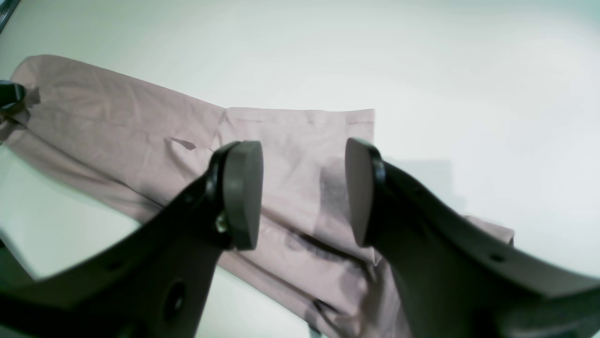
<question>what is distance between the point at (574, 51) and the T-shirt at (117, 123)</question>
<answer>484 mm</answer>
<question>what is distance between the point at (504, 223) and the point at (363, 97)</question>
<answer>171 mm</answer>
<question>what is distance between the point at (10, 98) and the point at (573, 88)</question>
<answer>603 mm</answer>
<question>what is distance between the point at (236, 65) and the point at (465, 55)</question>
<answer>243 mm</answer>
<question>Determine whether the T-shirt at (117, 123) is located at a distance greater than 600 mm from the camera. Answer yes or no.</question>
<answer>no</answer>
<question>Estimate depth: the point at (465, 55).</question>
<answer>262 mm</answer>
